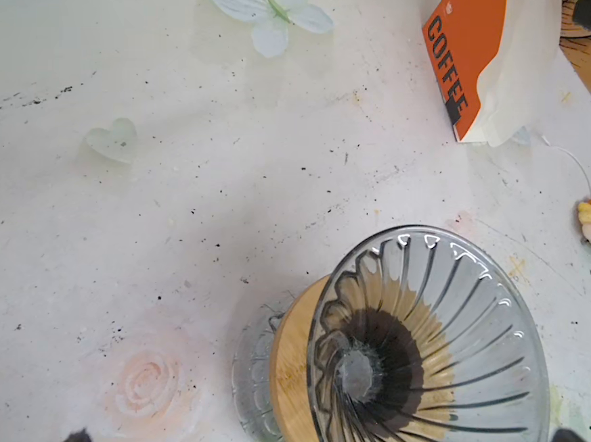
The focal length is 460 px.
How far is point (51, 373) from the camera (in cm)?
27.0
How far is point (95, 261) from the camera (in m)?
0.298
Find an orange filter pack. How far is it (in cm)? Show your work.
Pixel: (491, 32)
Edge pixels: (436, 7), (554, 56)
Size in the image = √((554 - 436)² + (56 - 7)²) = 128 px
Physical size ≈ 11.6 cm
Depth = focal length · physical size / size in the image = 460 · 11.6 / 128 = 41.7 cm
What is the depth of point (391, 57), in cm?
45.5
